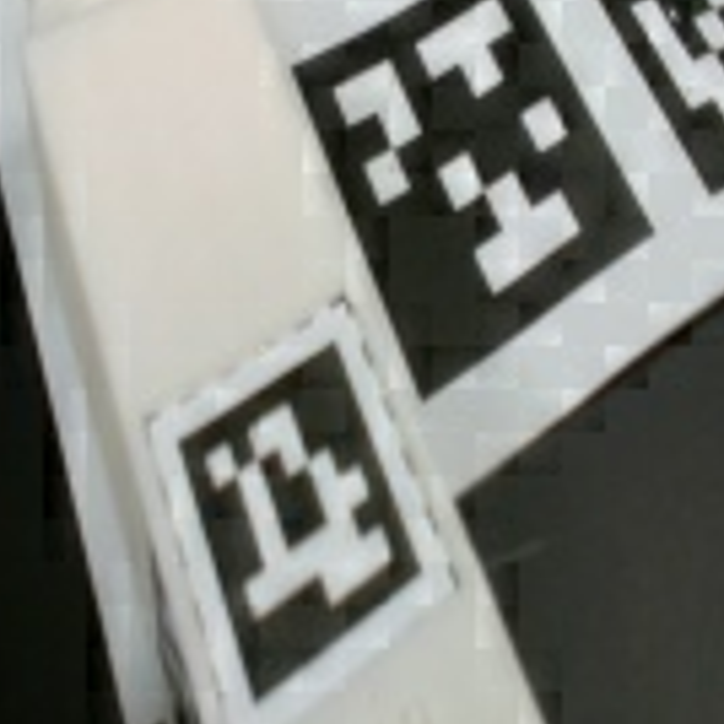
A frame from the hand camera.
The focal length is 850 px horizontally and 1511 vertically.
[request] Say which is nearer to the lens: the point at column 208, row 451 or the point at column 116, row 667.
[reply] the point at column 208, row 451
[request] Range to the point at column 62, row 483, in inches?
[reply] approx. 4.8 inches
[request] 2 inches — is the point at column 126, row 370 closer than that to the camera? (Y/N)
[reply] N
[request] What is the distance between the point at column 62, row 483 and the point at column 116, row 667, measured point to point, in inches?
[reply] approx. 0.8 inches
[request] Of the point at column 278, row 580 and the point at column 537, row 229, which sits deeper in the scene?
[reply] the point at column 537, row 229
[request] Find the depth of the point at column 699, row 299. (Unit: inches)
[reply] approx. 5.9 inches
